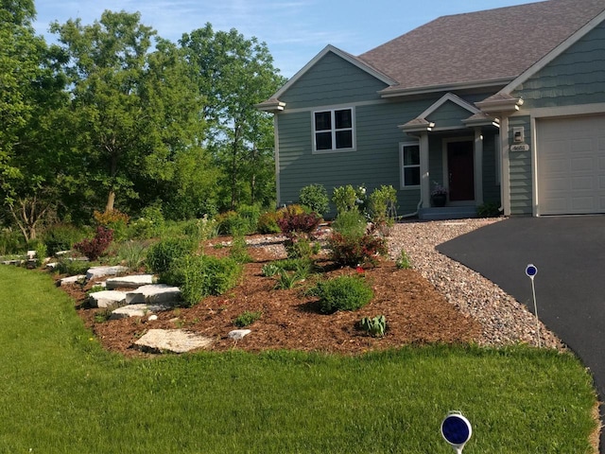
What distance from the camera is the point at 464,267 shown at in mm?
8328

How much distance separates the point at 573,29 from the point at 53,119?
755 inches

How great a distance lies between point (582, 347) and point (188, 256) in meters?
5.02

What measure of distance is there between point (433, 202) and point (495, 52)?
5.38 metres

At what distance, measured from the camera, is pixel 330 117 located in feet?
66.3

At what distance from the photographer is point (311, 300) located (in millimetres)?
7156

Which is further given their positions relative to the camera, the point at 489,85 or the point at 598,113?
the point at 489,85

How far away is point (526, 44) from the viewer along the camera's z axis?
19.5 meters

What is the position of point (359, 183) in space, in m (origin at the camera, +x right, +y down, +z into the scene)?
(1.85, -1.42, 19.92)

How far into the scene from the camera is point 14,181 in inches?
914

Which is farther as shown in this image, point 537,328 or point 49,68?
point 49,68

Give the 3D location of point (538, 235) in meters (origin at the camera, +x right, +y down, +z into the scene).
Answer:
(4.08, 0.14, 10.66)

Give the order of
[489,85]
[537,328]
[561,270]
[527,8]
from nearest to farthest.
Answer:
[537,328]
[561,270]
[489,85]
[527,8]

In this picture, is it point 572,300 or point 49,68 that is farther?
point 49,68

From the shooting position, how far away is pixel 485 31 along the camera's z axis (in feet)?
69.7

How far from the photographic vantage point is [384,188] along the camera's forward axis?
551 inches

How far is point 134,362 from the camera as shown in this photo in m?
5.74

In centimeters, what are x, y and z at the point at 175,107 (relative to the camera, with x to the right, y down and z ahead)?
(-586, -551, 2839)

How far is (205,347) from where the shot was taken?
6.05 m

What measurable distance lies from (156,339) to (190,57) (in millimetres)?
35921

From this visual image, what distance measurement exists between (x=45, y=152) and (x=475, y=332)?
72.5 feet

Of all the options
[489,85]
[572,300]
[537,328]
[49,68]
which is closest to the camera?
[537,328]

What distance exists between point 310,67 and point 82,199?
12.6 metres
